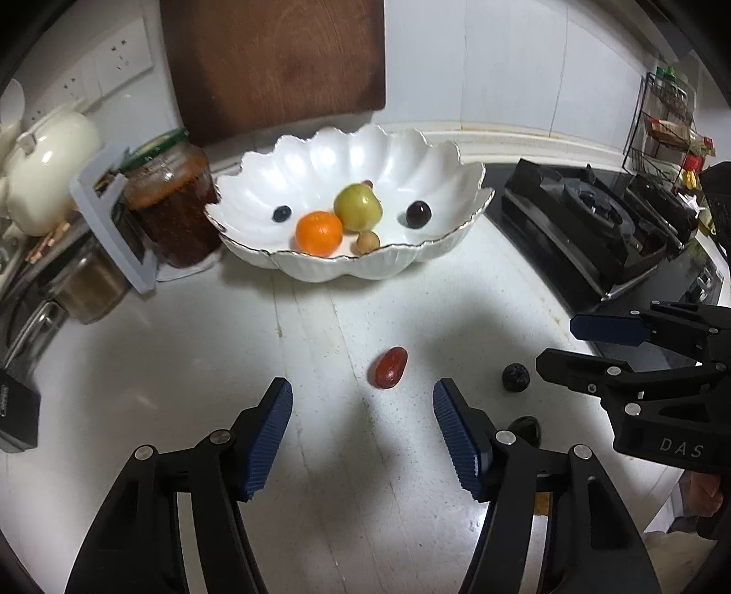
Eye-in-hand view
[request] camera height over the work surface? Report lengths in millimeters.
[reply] 187
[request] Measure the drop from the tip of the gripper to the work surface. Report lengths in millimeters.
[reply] 61
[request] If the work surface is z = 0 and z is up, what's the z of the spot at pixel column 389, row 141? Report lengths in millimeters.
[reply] 52
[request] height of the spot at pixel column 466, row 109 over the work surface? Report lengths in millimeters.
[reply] 85
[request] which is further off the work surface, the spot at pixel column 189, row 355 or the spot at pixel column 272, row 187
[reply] spot at pixel column 272, row 187
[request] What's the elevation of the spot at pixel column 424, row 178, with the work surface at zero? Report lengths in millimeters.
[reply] 23
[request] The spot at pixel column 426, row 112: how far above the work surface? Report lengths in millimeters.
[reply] 78
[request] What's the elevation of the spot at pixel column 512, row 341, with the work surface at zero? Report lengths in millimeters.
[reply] 0
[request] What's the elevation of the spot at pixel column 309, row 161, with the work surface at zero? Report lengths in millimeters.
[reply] 37
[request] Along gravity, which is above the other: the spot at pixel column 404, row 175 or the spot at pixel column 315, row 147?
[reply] spot at pixel column 315, row 147
